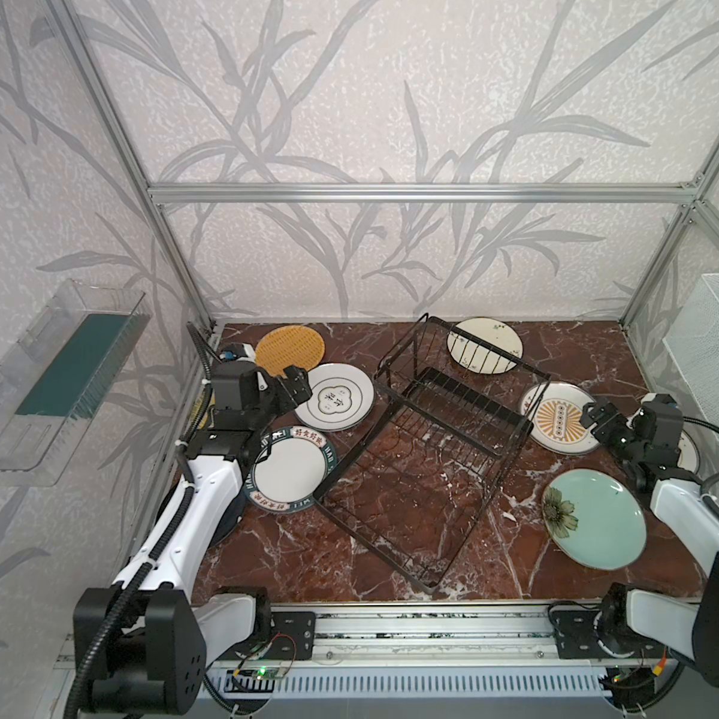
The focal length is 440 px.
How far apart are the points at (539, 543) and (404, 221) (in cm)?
76.4
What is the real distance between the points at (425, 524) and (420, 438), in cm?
18.7
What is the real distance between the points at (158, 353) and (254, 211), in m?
0.412
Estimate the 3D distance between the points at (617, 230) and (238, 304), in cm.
101.1
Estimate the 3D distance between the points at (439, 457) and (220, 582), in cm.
49.3
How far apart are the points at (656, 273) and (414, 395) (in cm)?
69.6
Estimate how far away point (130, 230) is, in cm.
95.1
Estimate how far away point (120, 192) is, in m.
0.908
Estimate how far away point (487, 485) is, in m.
0.939
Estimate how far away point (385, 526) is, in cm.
87.4
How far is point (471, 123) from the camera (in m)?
0.886
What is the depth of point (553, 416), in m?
1.045
